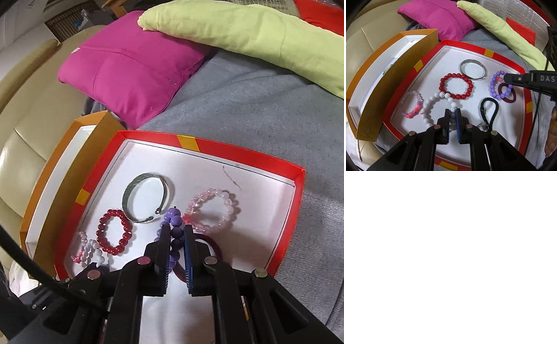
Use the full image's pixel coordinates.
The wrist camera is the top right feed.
### From the camera, how far is the red-rimmed shallow cardboard tray located at 479,48?
19.6 cm.

### From the camera, how far is the spot at pixel 448,140?
7.2 cm.

### From the camera, how far is the spot at pixel 385,120?
10.6 cm.

### From the camera, how far is the spot at pixel 488,59?
20.7 cm.

### From the camera, how far is the spot at pixel 460,72?
17.6 cm.

### From the camera, how far is the spot at pixel 470,116?
12.7 cm.

### Estimate the camera's range to the spot at pixel 415,86.
16.0 cm.

